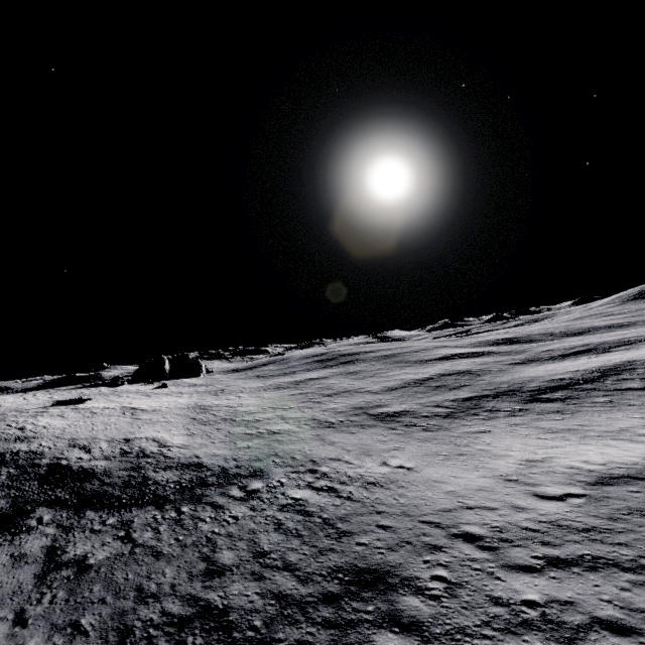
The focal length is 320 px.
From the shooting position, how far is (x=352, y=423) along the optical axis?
30.7m

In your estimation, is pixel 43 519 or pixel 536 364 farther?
pixel 536 364

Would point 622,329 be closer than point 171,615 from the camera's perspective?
No

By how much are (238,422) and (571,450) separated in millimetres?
29787

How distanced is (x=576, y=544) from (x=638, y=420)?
15054mm

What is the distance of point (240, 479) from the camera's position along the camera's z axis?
21.8 metres

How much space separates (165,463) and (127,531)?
29.0ft

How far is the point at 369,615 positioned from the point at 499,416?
21.6m

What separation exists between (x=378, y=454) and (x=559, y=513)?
11406mm

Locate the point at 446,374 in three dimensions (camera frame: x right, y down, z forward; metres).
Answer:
(18.60, 7.76, 48.19)

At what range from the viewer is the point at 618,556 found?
34.1 feet

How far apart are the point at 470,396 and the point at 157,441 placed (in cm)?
3191

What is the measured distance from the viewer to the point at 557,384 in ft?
104

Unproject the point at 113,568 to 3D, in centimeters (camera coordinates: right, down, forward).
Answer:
(-938, 1105, 1446)

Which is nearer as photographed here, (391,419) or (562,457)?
(562,457)

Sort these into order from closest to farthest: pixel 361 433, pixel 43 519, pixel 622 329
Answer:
1. pixel 43 519
2. pixel 361 433
3. pixel 622 329

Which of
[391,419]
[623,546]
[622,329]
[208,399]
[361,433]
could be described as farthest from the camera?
[622,329]

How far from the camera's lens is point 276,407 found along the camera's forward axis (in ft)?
140

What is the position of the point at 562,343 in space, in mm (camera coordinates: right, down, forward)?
(43135, 3708, 57875)

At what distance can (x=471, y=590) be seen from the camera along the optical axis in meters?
10.2

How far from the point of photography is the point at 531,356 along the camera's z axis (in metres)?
52.9

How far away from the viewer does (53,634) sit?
37.8 ft

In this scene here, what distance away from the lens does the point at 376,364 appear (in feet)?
247
